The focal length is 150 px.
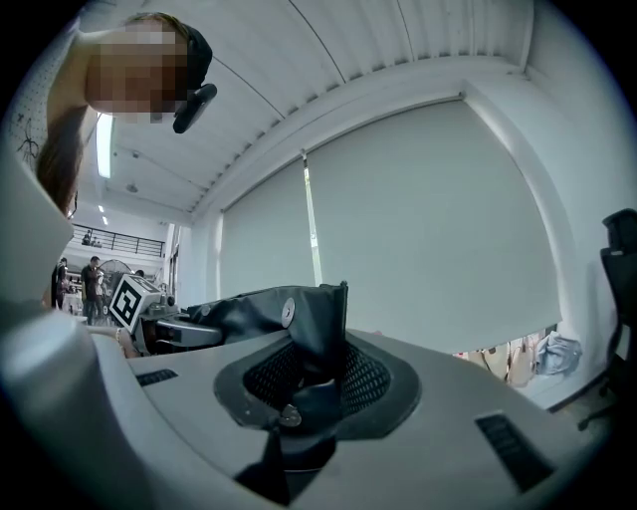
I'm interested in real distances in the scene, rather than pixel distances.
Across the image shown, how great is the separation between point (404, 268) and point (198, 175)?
2611 millimetres

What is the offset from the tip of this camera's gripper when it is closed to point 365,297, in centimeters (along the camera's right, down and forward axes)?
(31.1, 23.6, 83.5)

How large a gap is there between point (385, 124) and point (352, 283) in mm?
1384

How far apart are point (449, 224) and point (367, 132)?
1.022m

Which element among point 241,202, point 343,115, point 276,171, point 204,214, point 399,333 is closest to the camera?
point 399,333

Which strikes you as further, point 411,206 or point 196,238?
point 196,238

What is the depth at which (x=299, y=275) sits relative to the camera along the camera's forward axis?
3.945ft

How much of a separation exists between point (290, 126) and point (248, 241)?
4.219 ft

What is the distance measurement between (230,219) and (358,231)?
1.738m

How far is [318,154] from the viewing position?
4.317ft

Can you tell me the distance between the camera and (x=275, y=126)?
131.5 centimetres

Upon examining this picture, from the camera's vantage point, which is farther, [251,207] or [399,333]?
[251,207]

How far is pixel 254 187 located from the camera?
171.4cm

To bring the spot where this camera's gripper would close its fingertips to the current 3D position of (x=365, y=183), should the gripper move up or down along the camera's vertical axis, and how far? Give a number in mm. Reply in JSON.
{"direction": "up", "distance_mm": 574}

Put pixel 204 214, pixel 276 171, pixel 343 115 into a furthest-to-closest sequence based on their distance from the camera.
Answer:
pixel 204 214 > pixel 276 171 > pixel 343 115

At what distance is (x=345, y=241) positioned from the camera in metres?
1.066

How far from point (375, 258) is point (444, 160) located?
86.7cm

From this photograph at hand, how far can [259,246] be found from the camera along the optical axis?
1.485m

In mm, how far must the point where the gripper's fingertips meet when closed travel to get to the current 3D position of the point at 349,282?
939

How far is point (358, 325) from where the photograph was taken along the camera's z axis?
93.2cm

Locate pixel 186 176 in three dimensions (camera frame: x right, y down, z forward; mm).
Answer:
(-1849, -1065, 1562)

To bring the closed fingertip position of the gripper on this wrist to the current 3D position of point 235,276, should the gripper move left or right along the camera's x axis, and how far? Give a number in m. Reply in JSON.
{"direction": "left", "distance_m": 0.975}

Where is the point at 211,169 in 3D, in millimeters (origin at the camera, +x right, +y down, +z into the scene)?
(-1450, -1122, 1623)

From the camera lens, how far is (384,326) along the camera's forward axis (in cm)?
85.1

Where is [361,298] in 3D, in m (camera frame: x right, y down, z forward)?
(0.280, 0.298, 0.952)

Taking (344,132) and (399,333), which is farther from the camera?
(344,132)

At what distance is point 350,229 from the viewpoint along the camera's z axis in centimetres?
105.8
